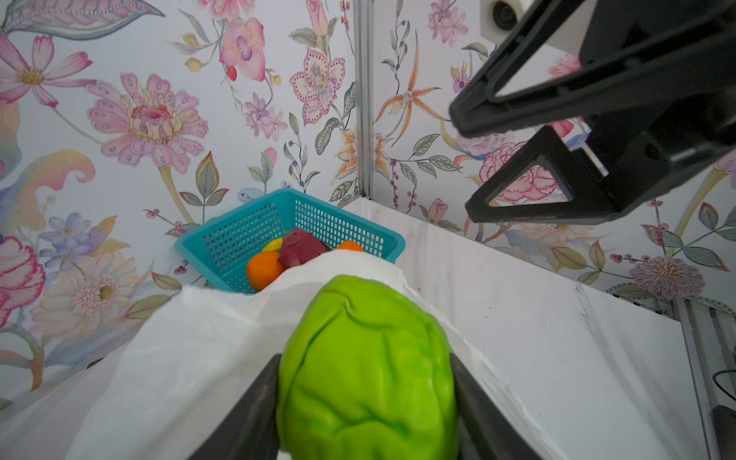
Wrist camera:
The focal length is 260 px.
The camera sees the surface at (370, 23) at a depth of 24.9 in.
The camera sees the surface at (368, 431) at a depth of 2.6 in.
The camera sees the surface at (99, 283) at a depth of 16.4 in.
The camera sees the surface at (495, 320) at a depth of 17.5 in.
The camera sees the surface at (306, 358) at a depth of 3.0 in.
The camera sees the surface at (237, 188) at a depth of 21.9 in.
